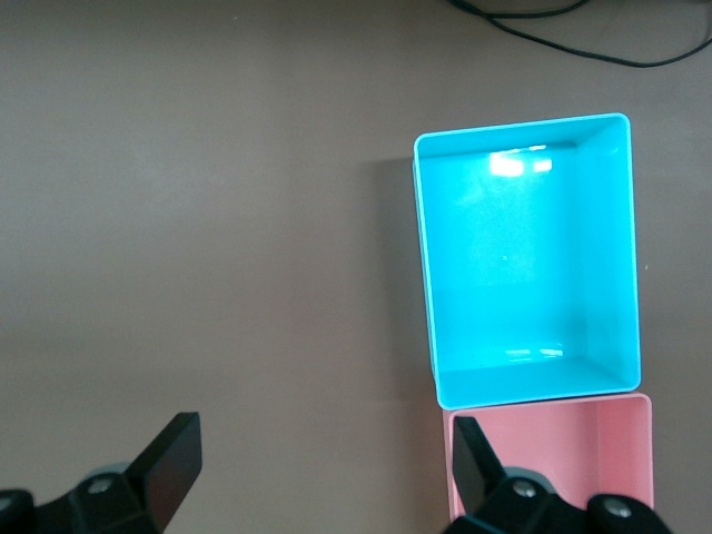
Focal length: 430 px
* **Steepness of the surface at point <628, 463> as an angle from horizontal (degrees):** 86 degrees
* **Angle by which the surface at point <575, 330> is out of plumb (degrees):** 90 degrees
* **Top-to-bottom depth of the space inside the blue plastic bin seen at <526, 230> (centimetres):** 9.7 centimeters
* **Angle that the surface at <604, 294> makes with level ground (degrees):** 87 degrees
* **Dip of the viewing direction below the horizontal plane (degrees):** 85 degrees
